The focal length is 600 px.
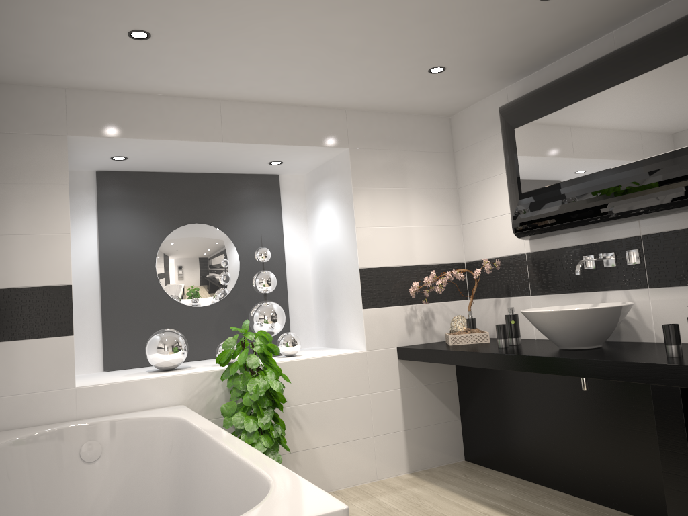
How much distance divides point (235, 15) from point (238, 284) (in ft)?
7.46

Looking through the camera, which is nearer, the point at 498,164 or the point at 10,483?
the point at 10,483

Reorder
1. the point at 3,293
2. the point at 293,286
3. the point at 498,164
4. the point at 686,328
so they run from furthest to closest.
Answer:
the point at 293,286 > the point at 498,164 > the point at 3,293 > the point at 686,328

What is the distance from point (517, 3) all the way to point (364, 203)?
5.63 feet

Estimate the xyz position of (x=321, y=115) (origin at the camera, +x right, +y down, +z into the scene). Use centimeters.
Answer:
(-15, -85, 409)

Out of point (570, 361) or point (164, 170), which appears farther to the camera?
point (164, 170)

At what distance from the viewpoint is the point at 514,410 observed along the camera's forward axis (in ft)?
12.3

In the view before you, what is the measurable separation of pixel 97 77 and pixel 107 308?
1.61 meters

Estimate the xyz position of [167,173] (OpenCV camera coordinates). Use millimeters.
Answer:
(-1303, -478, 4399)

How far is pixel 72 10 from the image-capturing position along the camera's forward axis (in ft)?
8.43

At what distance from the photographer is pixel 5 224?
3.17 meters

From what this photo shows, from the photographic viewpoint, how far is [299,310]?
4737 mm

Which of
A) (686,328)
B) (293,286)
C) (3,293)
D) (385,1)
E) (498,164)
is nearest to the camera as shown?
(385,1)

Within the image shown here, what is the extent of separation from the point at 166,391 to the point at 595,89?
2.86 meters

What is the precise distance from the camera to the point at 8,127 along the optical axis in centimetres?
324

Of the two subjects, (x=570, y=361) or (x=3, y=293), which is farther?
(x=3, y=293)

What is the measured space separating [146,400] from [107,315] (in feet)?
3.18

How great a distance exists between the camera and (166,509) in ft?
9.74

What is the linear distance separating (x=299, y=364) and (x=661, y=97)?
250 centimetres

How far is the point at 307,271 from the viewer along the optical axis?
15.8 feet

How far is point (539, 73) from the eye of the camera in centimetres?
374

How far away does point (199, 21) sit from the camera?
2761mm

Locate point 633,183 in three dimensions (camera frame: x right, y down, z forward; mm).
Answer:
(1400, -264, 2875)
